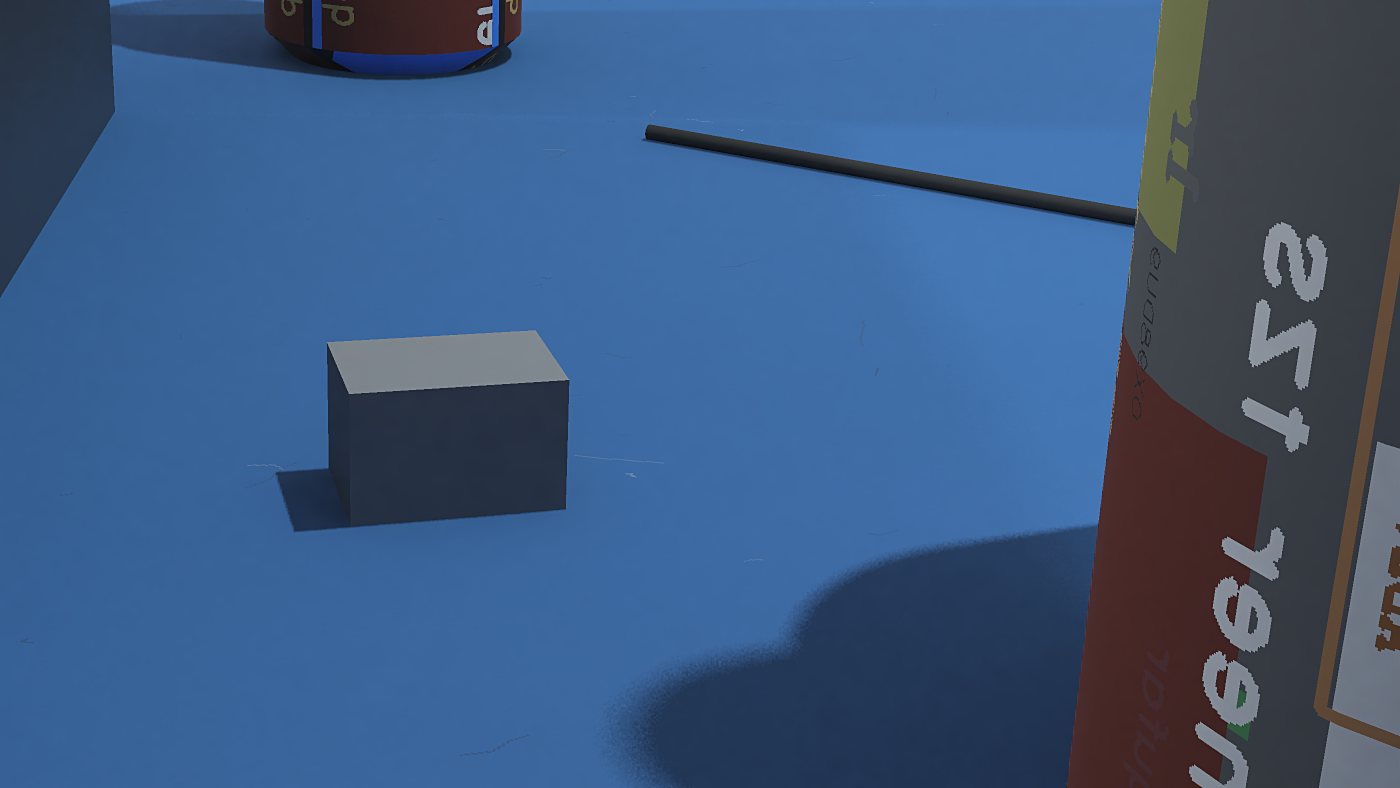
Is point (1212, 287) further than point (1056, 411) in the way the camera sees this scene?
No

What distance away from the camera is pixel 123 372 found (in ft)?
1.085

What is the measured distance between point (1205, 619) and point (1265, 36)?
45 millimetres

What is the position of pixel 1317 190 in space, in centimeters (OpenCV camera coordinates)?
(4.3, -1.4, 15.7)

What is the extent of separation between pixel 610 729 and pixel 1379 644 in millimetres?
100

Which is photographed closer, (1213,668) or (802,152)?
(1213,668)

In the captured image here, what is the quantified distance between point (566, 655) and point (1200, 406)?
103mm

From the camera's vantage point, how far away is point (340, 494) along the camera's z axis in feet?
0.956

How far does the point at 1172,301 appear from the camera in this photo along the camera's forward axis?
175 mm

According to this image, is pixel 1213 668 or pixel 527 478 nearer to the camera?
pixel 1213 668

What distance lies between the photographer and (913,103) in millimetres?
512

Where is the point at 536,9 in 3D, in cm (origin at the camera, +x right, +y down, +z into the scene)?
(-4.3, -10.2, 59.1)

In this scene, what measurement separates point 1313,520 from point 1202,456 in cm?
1.2

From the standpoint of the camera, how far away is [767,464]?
0.310 m

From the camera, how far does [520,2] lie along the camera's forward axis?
0.530 meters

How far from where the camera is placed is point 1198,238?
170mm

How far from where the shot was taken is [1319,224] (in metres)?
0.157
